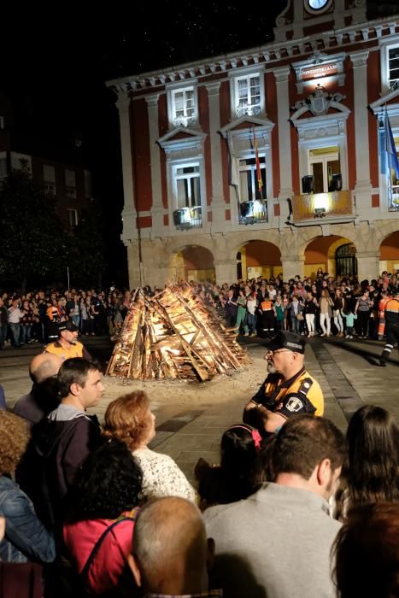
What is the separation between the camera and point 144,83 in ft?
85.8

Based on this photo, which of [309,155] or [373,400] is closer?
[373,400]

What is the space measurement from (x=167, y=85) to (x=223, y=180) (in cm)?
550

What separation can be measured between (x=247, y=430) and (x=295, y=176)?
22.1m

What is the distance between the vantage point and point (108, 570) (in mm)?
2408

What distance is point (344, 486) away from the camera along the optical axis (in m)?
2.84

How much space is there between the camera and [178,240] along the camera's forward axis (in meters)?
26.0

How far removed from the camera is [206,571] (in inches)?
71.9

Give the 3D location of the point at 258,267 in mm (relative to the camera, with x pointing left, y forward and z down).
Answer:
(-3205, 28703, -1695)

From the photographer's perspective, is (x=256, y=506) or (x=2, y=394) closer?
(x=256, y=506)

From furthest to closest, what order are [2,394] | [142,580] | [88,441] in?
[2,394], [88,441], [142,580]

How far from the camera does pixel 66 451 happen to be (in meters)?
3.27

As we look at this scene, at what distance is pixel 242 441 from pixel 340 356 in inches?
431

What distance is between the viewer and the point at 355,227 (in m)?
23.3

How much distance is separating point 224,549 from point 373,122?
76.7ft

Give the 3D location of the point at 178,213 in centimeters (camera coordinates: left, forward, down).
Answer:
(100, 2584, -420)

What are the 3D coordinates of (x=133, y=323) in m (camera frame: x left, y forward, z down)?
(1.38, 11.06, 0.51)

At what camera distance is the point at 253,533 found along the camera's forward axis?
1.99m

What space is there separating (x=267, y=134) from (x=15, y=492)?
23536mm

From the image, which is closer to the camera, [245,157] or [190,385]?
[190,385]

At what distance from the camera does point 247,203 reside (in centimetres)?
2462

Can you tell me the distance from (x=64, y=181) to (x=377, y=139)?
24559mm

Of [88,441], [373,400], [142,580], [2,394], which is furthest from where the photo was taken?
[373,400]
